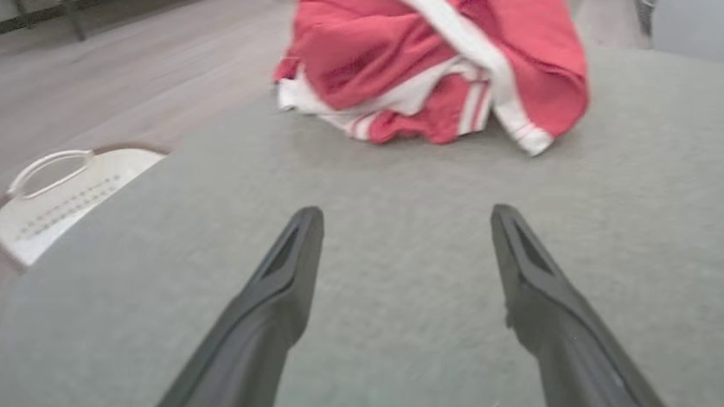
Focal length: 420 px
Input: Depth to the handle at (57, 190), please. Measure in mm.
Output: I'd estimate 671 mm.
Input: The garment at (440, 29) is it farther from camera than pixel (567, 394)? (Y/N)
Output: Y
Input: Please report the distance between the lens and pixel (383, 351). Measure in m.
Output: That's 0.166 m.
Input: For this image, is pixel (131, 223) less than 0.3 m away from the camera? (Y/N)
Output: Y
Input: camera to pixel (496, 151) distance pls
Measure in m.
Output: I'd estimate 0.241 m.
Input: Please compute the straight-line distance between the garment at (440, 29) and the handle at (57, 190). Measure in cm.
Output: I get 66.8 cm.
